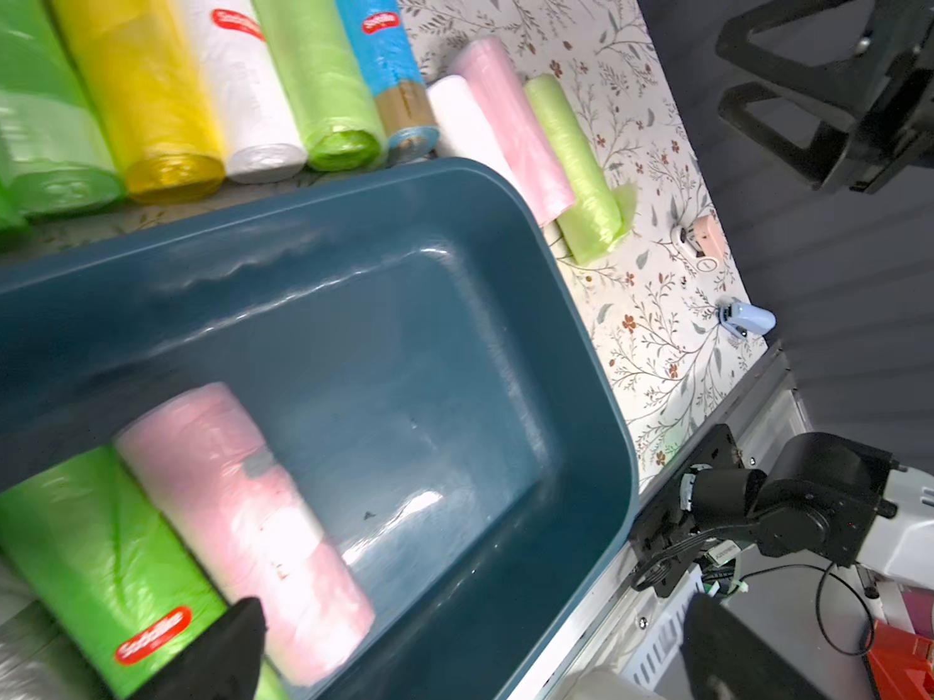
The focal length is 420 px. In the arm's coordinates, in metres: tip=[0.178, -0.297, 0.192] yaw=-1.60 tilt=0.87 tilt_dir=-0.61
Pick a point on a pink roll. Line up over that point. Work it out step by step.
Pink roll: at (196, 454)
Spot straight below the gripper: (326, 545)
Offset right in the image ~ -0.056 m
Offset up in the image ~ 0.037 m
Image right, in the arm's axes = (cos(yaw), sin(yaw)) = (cos(-1.60), sin(-1.60)) = (-0.029, -1.000)
Image up, in the arm's axes = (-sin(yaw), cos(yaw)) = (1.000, -0.029)
Move = offset right * image right + offset up * image up = -0.056 * (-0.029, -1.000) + 0.037 * (1.000, -0.029) = (0.039, 0.055) m
Goal = tip + move = (0.178, -0.297) + (0.039, 0.055) = (0.217, -0.242) m
Distance to move = sqrt(0.039**2 + 0.055**2) = 0.067 m
Already lined up (within 0.02 m)? 0.067 >= 0.02, so no
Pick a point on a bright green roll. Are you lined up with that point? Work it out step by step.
Bright green roll: at (335, 111)
Spot straight below the gripper: (326, 545)
Offset right in the image ~ -0.010 m (measured in the arm's xy plane; from this camera angle, the point appears right of the landing spot)
Offset up in the image ~ 0.218 m
Image right, in the arm's axes = (cos(yaw), sin(yaw)) = (cos(-1.60), sin(-1.60)) = (-0.029, -1.000)
Image up, in the arm's axes = (-sin(yaw), cos(yaw)) = (1.000, -0.029)
Move = offset right * image right + offset up * image up = -0.010 * (-0.029, -1.000) + 0.218 * (1.000, -0.029) = (0.218, 0.004) m
Goal = tip + move = (0.178, -0.297) + (0.218, 0.004) = (0.396, -0.293) m
Distance to move = sqrt(0.218**2 + 0.004**2) = 0.218 m
Lined up (within 0.02 m)? 0.218 >= 0.02, so no
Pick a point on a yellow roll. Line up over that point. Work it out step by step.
Yellow roll: at (125, 40)
Spot straight below the gripper: (326, 545)
Offset right in the image ~ -0.103 m
Offset up in the image ~ 0.213 m
Image right, in the arm's axes = (cos(yaw), sin(yaw)) = (cos(-1.60), sin(-1.60)) = (-0.029, -1.000)
Image up, in the arm's axes = (-sin(yaw), cos(yaw)) = (1.000, -0.029)
Move = offset right * image right + offset up * image up = -0.103 * (-0.029, -1.000) + 0.213 * (1.000, -0.029) = (0.216, 0.097) m
Goal = tip + move = (0.178, -0.297) + (0.216, 0.097) = (0.394, -0.200) m
Distance to move = sqrt(0.216**2 + 0.097**2) = 0.237 m
Already lined up (within 0.02 m)? 0.237 >= 0.02, so no
